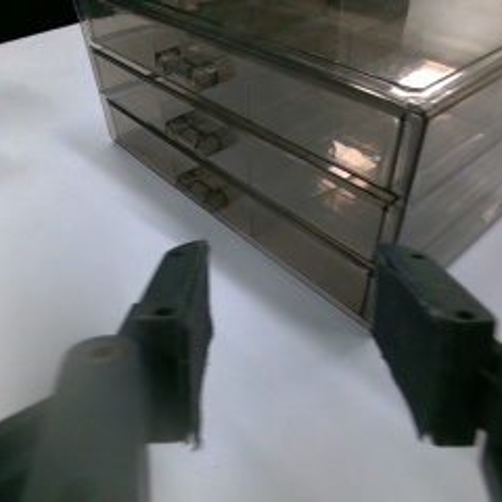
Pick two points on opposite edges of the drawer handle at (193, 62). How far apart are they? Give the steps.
True size ≈ 1.6 cm
Endpoints: (186, 81), (199, 50)
Size in pixels = √((199 − 186)² + (81 − 50)²) = 34 px
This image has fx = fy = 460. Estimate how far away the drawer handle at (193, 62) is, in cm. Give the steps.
Depth = focal length × true size / size in pixels = 460 × 1.6 / 34 = 21.6 cm
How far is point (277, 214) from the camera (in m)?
0.207
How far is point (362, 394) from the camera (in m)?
0.175
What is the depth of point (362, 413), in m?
0.169
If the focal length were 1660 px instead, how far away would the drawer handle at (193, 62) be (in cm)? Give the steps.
Depth = focal length × true size / size in pixels = 1660 × 1.6 / 34 = 78.1 cm
